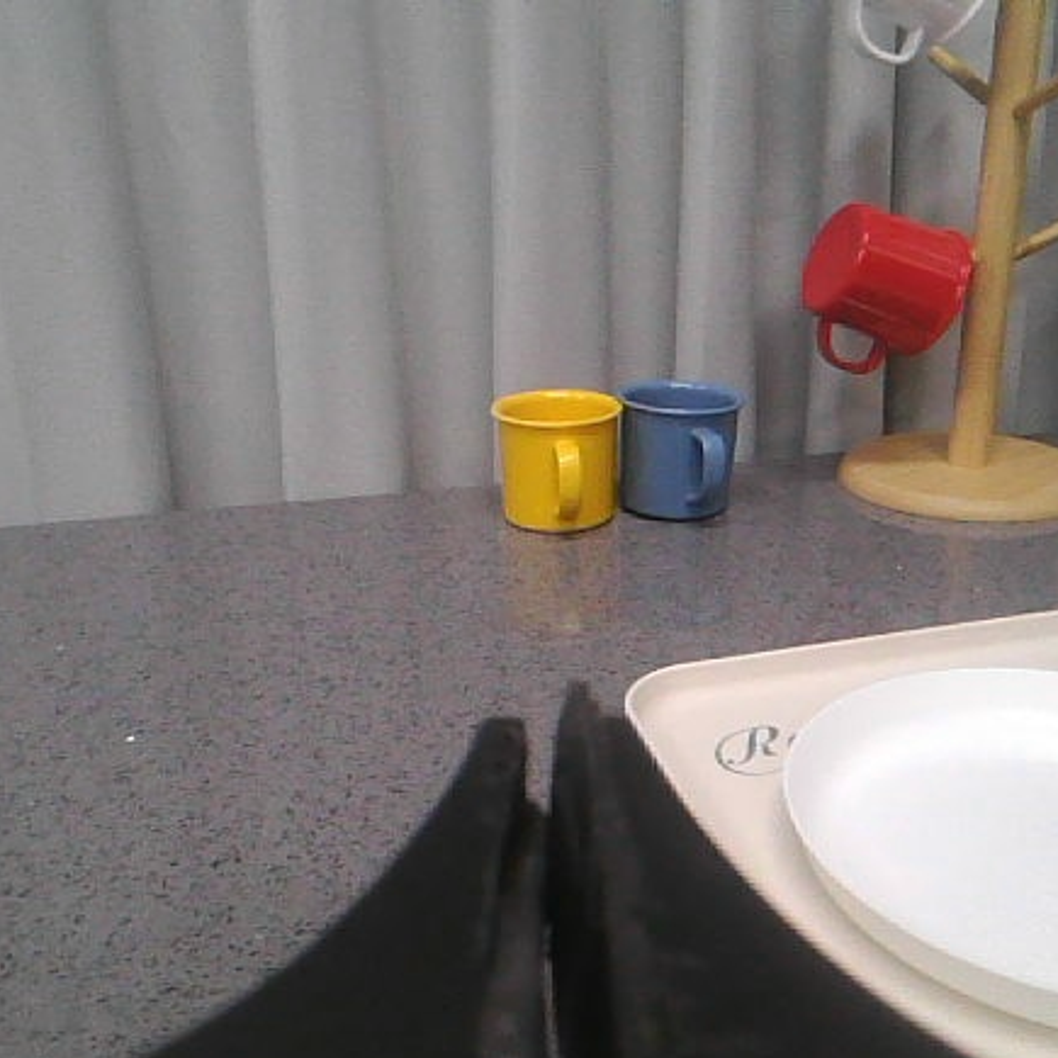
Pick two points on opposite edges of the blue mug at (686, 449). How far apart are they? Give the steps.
Real size ≈ 6.7 cm
Opposite edges: (623, 449), (733, 449)
Size in pixels = 733 − 623 = 110 px
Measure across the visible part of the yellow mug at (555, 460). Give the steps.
Real size ≈ 6.7 cm
Opposite edges: (502, 460), (616, 460)
Size in pixels = 616 − 502 = 114 px
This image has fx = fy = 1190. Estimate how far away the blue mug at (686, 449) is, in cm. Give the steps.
Distance = focal length × real size / size in pixels = 1190 × 6.7 / 110 = 72.5 cm
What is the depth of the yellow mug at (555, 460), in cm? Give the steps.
Distance = focal length × real size / size in pixels = 1190 × 6.7 / 114 = 69.9 cm
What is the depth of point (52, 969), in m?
0.357
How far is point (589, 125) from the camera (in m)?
0.734
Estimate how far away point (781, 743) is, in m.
0.465
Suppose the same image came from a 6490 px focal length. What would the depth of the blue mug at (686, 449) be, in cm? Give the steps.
Distance = focal length × real size / size in pixels = 6490 × 6.7 / 110 = 395.3 cm
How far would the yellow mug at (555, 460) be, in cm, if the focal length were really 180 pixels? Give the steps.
Distance = focal length × real size / size in pixels = 180 × 6.7 / 114 = 10.6 cm
